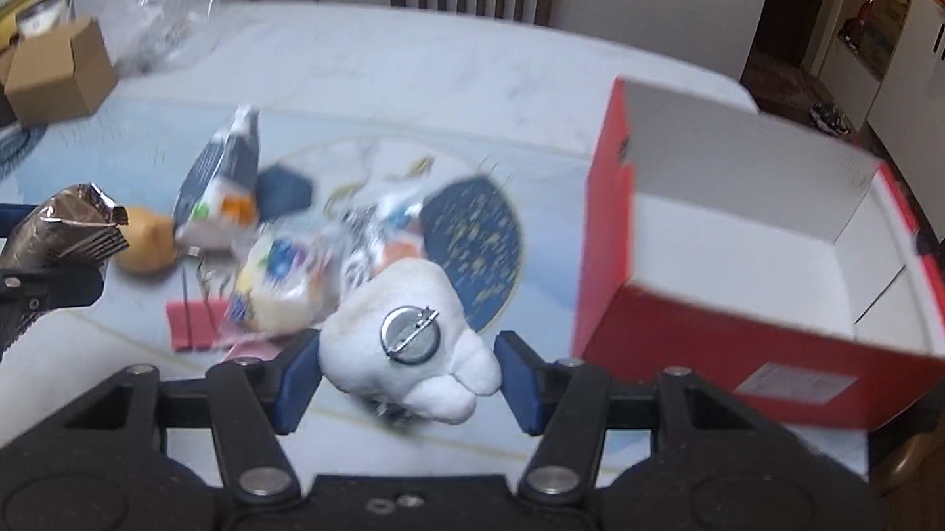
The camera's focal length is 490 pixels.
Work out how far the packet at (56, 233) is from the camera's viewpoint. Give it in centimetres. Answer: 17 centimetres.
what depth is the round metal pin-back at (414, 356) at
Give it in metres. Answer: 0.14 metres.
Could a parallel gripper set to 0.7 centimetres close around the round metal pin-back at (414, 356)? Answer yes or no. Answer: No.
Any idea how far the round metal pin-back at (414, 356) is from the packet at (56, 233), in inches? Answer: 6 inches.
